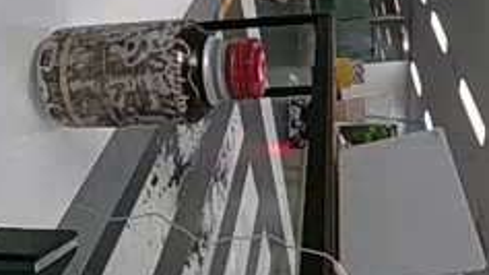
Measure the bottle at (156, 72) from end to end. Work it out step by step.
Real size ≈ 13.5 cm
Opposite edges: (35, 80), (264, 66)
Size in the image = sqrt((264 - 35)^2 + (80 - 66)^2) = 229 px
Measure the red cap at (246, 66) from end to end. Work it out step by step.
Real size ≈ 3.5 cm
Opposite edges: (246, 40), (246, 98)
Size in the image = 98 - 40 = 58 px
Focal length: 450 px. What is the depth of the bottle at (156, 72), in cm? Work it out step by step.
Depth = focal length * real size / size in the image = 450 * 13.5 / 229 = 26.5 cm
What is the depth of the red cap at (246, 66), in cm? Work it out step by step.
Depth = focal length * real size / size in the image = 450 * 3.5 / 58 = 27.2 cm
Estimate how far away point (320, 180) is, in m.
0.90
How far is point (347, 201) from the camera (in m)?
0.92
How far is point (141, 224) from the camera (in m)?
2.10
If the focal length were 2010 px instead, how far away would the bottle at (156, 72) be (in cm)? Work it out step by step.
Depth = focal length * real size / size in the image = 2010 * 13.5 / 229 = 118.5 cm
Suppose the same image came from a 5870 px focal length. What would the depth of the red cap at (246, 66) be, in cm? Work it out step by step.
Depth = focal length * real size / size in the image = 5870 * 3.5 / 58 = 354.2 cm
